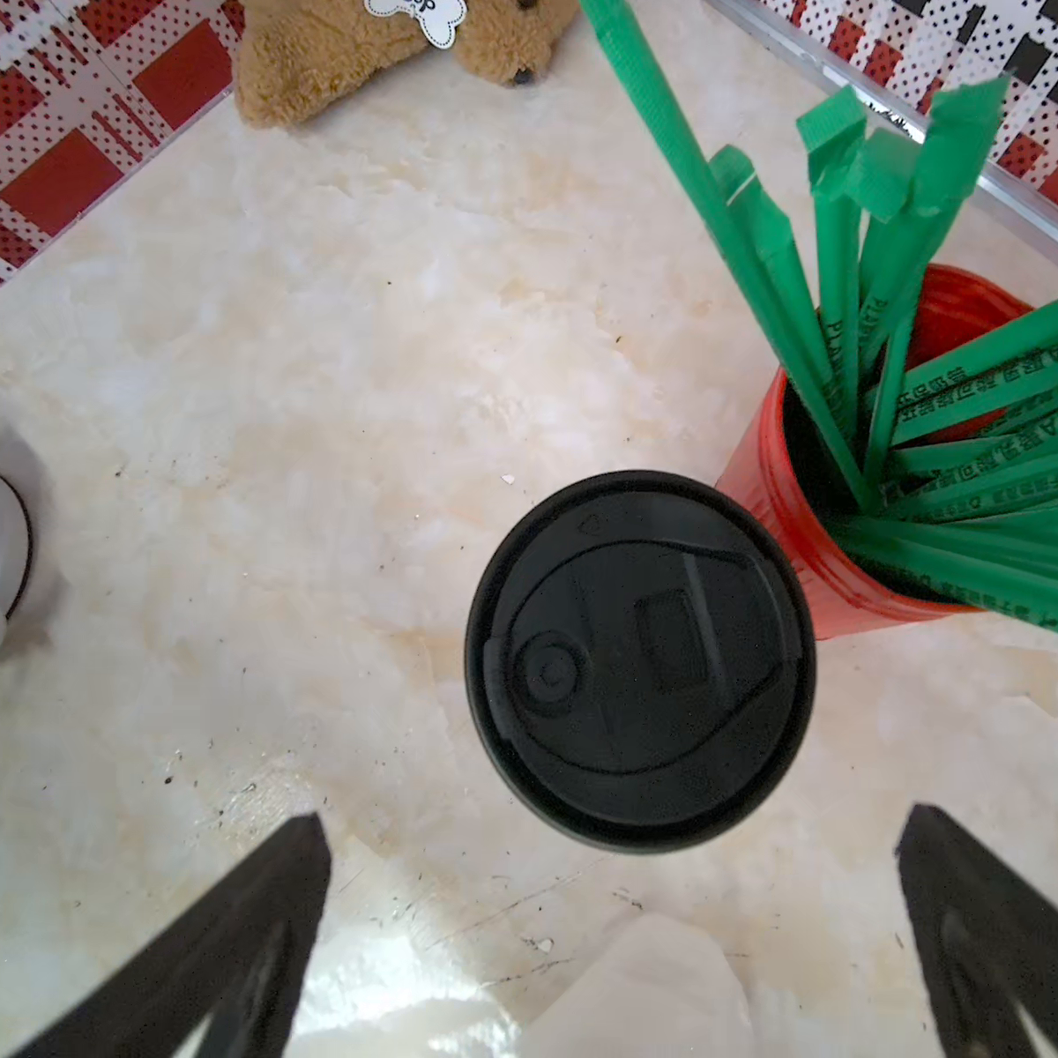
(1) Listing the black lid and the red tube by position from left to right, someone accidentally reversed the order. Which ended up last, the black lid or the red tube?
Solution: The black lid.
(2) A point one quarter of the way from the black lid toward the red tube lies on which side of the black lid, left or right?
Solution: Right.
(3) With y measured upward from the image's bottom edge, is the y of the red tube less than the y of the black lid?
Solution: No.
